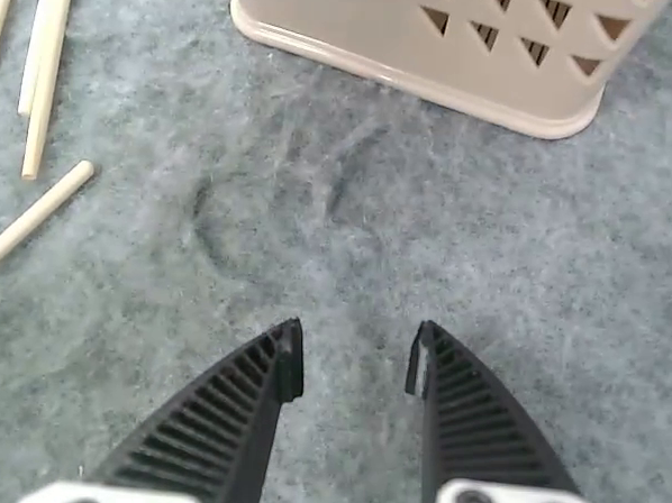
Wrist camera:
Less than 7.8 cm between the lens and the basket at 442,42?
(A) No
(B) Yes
A
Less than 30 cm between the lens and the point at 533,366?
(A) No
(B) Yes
B
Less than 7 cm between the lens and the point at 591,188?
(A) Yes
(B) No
B
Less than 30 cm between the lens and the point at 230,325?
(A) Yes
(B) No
A
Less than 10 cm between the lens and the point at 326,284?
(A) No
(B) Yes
A
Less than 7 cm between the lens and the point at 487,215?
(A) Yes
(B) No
B
